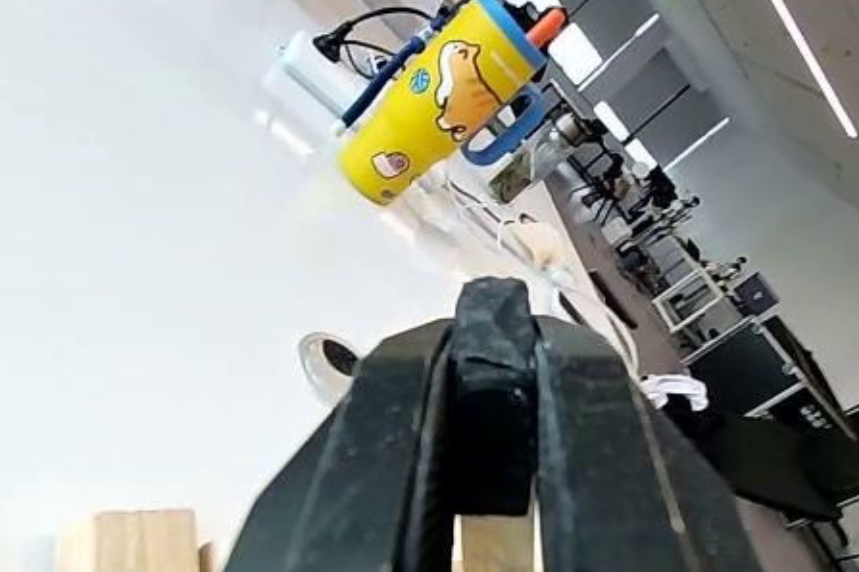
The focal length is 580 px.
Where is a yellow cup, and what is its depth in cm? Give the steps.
Pixel: (481, 60)
Edges: (360, 191), (513, 22)
Size in pixels = sqrt((513 - 360)**2 + (191 - 22)**2) = 228 px
Physical size ~ 20.2 cm
Depth = focal length * physical size / size in pixels = 580 * 20.2 / 228 = 51.4 cm
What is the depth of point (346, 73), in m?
0.651
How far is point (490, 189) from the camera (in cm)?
97.0
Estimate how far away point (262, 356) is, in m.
0.303
